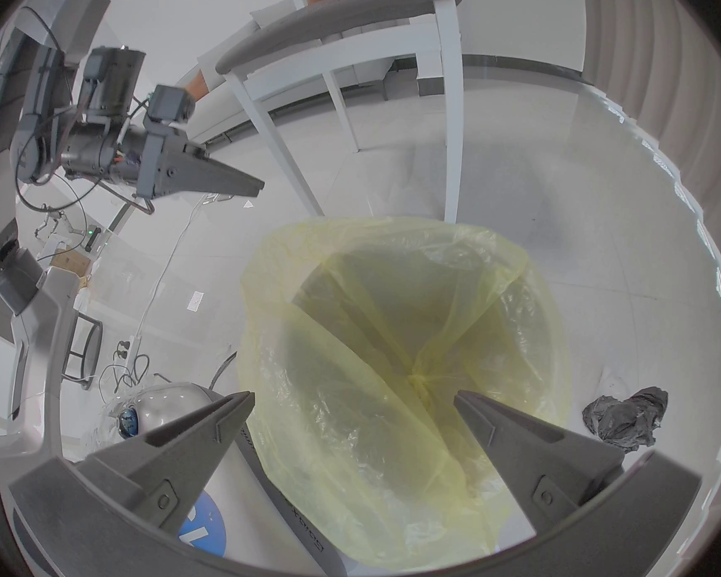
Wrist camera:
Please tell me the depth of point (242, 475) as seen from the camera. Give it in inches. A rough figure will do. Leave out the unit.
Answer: 6
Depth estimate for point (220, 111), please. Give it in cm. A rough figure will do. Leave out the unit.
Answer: 105
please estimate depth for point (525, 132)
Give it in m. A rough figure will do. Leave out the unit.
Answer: 0.56
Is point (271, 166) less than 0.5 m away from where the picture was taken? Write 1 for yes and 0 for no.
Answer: 0
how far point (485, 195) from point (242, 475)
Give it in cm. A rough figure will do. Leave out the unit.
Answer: 69
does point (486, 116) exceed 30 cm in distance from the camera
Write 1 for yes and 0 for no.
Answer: 1
